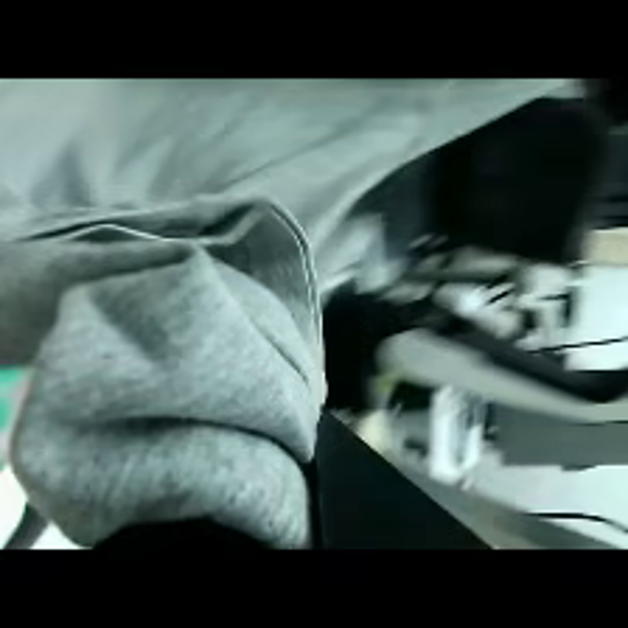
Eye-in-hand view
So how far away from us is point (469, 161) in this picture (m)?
approx. 1.656 m
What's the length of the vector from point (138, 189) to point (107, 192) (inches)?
approx. 1.2 in
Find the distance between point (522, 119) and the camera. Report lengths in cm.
approx. 156.9 cm
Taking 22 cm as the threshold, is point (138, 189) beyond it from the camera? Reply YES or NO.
YES
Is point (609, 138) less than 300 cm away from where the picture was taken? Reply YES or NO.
YES
